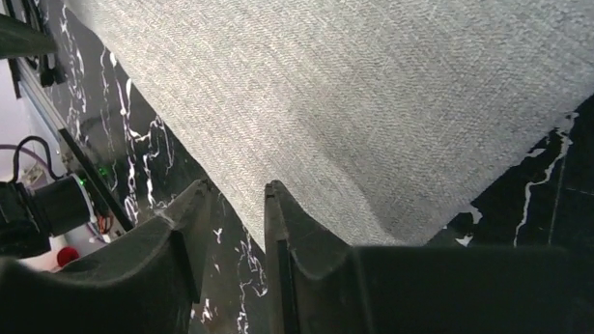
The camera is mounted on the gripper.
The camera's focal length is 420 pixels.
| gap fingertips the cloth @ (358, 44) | 2.6 in |
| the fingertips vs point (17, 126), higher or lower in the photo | lower |
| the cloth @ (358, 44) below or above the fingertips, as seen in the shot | above |
